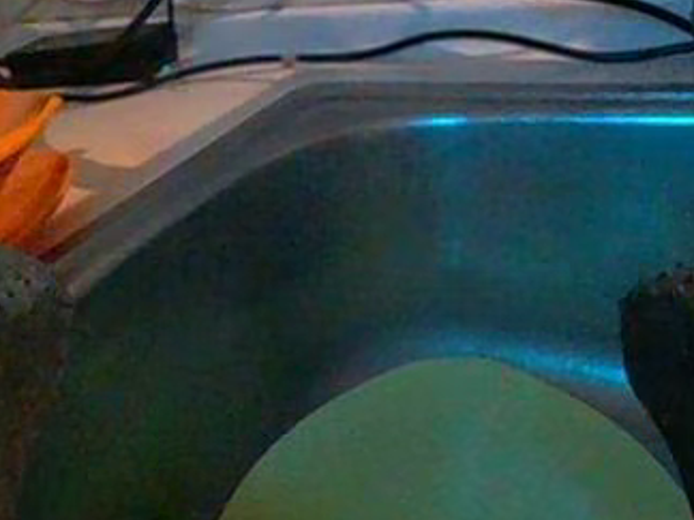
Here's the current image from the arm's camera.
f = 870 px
Which one is deeper in the image, the surface at (665, 371) or the surface at (620, 465)?
the surface at (620, 465)
Am I right that the surface at (41, 208) is closer to the camera than the surface at (382, 405), or not?
yes
Estimate the distance between the camera and the surface at (277, 516). Answer in cm.
44.9 centimeters
What depth does the camera see the surface at (380, 150) at in cm?
49.8 centimeters
Kindly provide the distance between the surface at (202, 101) and the surface at (665, 371). Answer in cm.
51.6 centimeters
